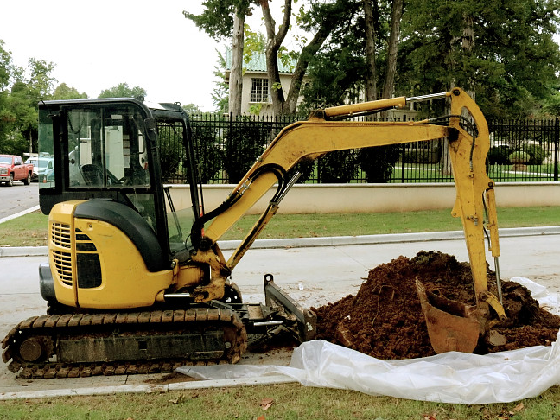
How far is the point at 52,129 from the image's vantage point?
20.1 feet

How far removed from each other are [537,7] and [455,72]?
5704 mm

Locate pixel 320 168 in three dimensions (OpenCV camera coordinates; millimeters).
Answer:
(1258, -1283, 19140)

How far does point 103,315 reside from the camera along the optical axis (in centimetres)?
577

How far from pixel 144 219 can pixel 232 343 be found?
1446 mm

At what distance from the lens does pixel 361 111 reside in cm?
613

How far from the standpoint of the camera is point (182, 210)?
6.51m

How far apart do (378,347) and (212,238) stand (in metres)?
1.93

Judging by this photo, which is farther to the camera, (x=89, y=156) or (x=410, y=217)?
(x=410, y=217)

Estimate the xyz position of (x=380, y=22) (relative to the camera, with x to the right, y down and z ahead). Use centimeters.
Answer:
(452, -840, 2739)

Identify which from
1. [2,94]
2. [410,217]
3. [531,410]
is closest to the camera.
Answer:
[531,410]

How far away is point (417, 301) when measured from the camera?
6.50 meters

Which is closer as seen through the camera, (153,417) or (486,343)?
(153,417)

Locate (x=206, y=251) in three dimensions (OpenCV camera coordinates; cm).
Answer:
(-73, 41, 608)

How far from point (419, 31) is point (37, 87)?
61145 mm

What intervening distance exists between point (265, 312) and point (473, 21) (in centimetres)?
2235

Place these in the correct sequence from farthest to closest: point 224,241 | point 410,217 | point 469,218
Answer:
point 410,217, point 224,241, point 469,218

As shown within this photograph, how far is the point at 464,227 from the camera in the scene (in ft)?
19.4

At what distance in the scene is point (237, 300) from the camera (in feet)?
23.3

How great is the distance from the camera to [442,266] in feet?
23.9

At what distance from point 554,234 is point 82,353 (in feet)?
41.4

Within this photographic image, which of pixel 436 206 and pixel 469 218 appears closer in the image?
pixel 469 218

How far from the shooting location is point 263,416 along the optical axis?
467cm
